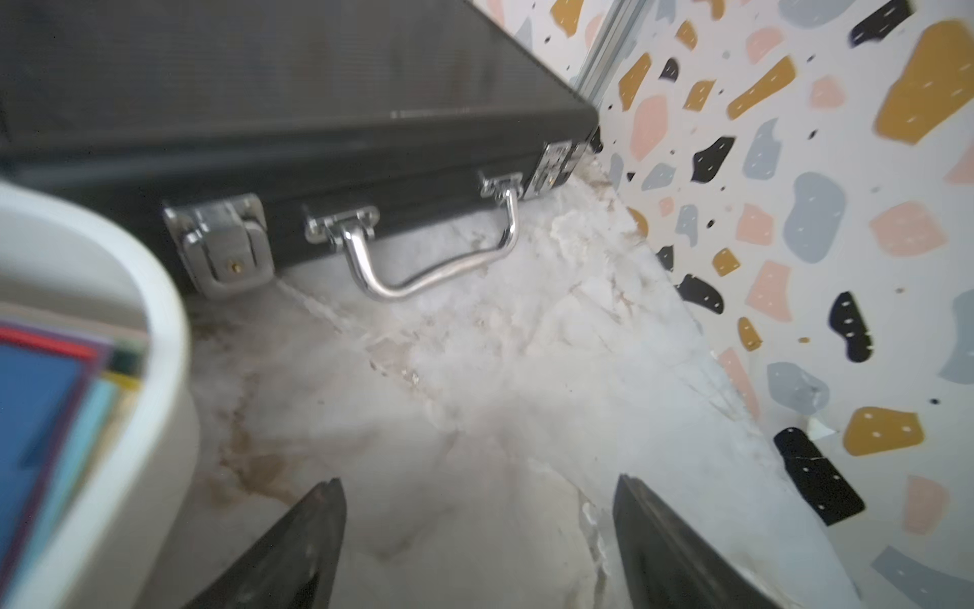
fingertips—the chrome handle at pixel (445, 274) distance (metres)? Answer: approximately 0.118m
